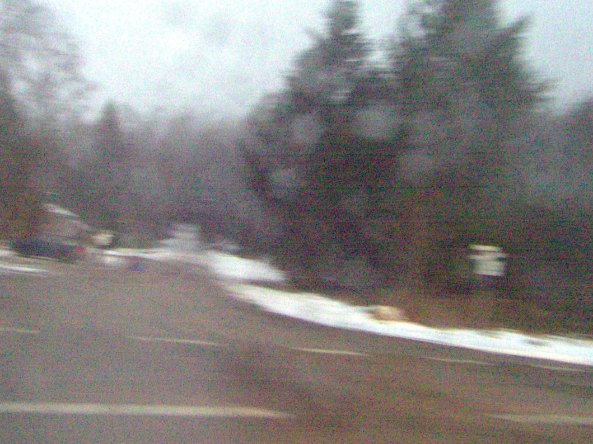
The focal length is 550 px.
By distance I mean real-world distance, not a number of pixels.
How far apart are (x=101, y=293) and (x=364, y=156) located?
21529 mm

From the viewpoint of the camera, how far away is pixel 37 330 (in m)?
7.76

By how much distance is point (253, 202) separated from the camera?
3500 centimetres

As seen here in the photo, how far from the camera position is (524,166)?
34.2 meters

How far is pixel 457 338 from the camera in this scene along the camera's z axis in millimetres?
16598

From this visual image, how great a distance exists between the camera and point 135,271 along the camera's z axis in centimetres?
2834

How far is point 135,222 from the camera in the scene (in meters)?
60.4

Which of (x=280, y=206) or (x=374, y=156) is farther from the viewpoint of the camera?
(x=280, y=206)

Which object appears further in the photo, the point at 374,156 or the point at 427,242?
the point at 374,156

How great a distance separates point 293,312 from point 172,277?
32.7ft

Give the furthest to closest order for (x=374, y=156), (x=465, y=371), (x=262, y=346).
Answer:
(x=374, y=156) > (x=465, y=371) > (x=262, y=346)

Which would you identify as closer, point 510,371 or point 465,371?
point 465,371

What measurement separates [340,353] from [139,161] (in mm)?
51525

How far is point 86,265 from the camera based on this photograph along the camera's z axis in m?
27.7

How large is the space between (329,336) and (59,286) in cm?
844

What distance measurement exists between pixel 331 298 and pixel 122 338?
1996cm

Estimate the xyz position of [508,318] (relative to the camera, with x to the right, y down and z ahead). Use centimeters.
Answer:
(735, 331, 2065)

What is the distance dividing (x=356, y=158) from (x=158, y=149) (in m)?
33.2

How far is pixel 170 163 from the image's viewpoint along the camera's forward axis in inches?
2417

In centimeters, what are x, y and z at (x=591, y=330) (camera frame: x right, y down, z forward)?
(1123, 409, 2302)

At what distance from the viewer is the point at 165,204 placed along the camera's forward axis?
57.0m

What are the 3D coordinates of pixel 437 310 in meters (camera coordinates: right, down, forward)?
(4.79, 2.97, 19.90)

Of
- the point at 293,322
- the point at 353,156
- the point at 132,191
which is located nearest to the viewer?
the point at 293,322
